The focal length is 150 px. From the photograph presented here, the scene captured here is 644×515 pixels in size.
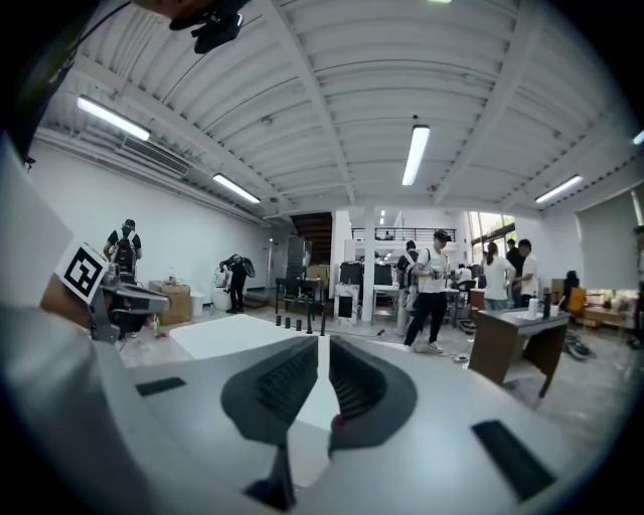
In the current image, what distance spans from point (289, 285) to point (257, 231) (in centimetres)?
231.1

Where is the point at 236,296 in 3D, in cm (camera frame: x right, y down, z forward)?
(-200.6, 88.7, 314.7)

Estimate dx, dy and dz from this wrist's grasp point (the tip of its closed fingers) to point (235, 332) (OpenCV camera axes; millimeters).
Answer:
(-641, 495, 848)

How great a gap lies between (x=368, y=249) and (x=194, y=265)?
3.829 m

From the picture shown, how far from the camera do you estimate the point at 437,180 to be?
229.8 centimetres

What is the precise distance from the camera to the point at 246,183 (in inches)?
108.47

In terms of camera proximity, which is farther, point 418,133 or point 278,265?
point 278,265

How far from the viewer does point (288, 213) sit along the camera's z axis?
3.809 meters

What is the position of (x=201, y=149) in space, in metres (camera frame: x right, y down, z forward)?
(-1.903, -1.679, 1.669)

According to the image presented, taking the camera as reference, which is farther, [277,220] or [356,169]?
[277,220]

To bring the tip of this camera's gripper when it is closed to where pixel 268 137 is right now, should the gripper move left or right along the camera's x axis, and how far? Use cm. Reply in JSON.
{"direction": "left", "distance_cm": 76.6}

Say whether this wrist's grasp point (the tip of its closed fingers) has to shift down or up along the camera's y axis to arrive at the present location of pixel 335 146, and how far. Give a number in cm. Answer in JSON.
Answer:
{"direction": "up", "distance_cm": 150.9}

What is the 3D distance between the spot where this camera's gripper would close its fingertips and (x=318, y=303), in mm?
3286

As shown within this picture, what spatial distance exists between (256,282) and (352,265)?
3.061m

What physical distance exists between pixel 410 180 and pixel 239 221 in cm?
413.7

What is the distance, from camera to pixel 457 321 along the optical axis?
2.328 metres

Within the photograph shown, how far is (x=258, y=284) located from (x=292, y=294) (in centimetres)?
169.0

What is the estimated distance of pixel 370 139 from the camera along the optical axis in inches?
66.61

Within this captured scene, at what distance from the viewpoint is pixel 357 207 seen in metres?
3.315

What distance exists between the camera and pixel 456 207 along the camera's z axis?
8.718ft

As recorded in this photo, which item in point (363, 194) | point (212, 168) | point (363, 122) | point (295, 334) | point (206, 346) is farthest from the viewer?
point (363, 194)

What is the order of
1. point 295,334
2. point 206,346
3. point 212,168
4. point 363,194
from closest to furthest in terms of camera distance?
point 206,346 → point 295,334 → point 212,168 → point 363,194

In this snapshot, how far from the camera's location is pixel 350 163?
7.361ft

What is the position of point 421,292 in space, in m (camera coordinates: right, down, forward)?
(1.184, 0.426, 1.662)

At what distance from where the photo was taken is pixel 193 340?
0.702m

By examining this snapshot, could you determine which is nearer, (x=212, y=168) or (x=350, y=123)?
(x=350, y=123)

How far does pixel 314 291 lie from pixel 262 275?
93.50 inches
